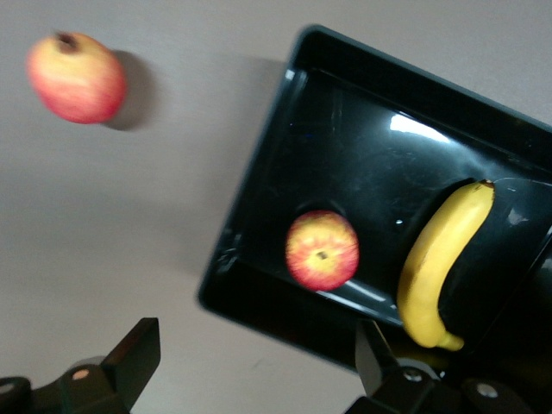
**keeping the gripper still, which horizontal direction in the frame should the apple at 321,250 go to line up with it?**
left

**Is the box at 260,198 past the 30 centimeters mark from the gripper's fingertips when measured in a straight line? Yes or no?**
no

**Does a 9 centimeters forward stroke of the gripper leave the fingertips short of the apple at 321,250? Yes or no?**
yes

